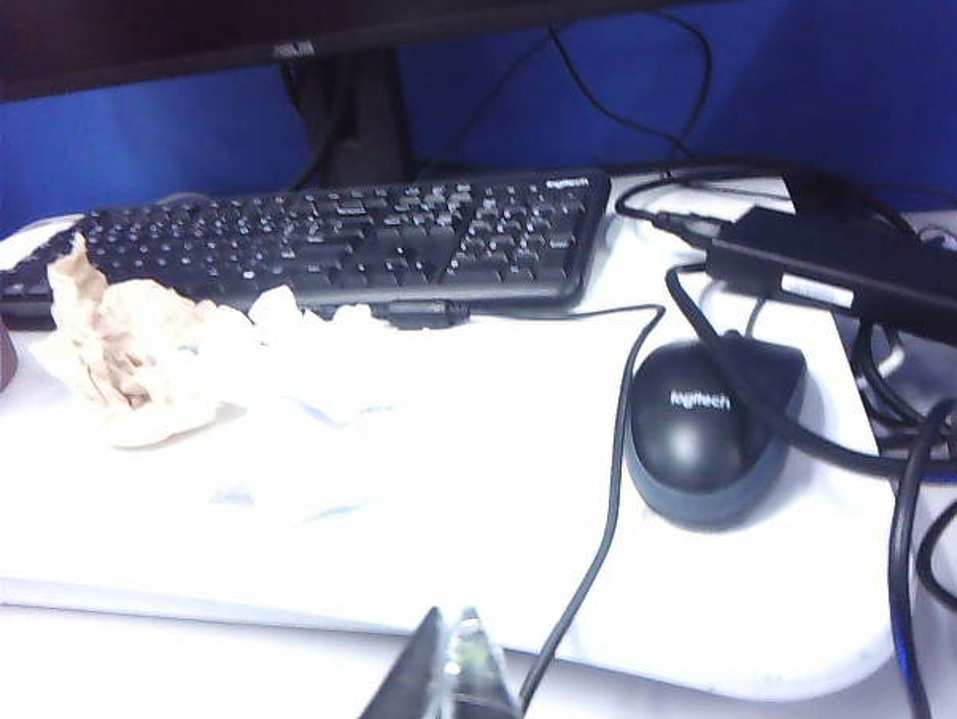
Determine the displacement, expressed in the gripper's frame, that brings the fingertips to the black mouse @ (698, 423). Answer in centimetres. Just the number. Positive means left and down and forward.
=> (-6.6, 6.9, 12.8)
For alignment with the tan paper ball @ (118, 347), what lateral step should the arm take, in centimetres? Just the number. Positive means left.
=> 18.8
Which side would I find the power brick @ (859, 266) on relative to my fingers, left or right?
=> right
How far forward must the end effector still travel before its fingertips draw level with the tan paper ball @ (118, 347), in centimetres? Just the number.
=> 22.9
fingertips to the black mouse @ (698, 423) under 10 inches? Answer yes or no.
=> Yes
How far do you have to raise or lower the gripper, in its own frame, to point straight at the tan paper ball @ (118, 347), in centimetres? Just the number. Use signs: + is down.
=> 10.6
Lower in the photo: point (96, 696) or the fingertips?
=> Point (96, 696)
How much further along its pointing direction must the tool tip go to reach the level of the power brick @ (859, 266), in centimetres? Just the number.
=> 25.2
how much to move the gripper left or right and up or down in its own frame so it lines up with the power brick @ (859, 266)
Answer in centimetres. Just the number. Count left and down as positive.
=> (-16.5, 7.1)
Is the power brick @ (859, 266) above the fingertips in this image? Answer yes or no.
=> Yes
